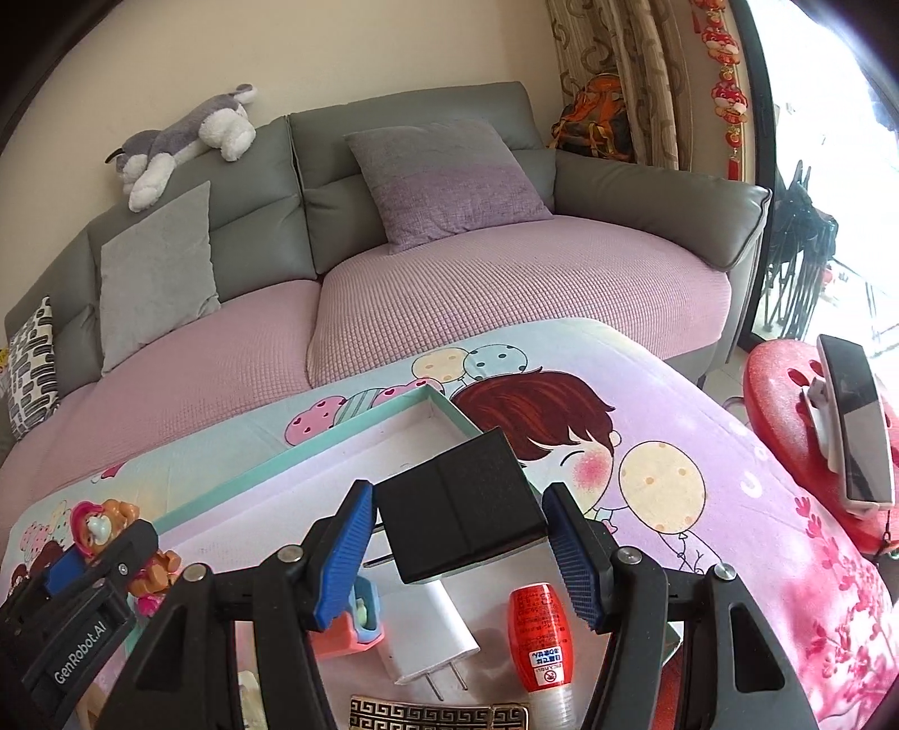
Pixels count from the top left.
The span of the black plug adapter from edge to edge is 1.9 in.
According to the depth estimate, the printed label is 4.8 in from the camera.
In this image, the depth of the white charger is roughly 4.8 in.
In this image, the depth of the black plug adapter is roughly 4.1 in.
